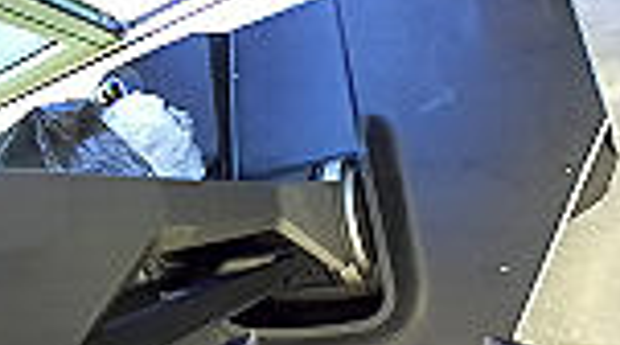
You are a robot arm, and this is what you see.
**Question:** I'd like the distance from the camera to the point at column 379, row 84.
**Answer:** 410 mm or so.

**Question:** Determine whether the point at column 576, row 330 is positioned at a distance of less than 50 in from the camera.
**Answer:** yep

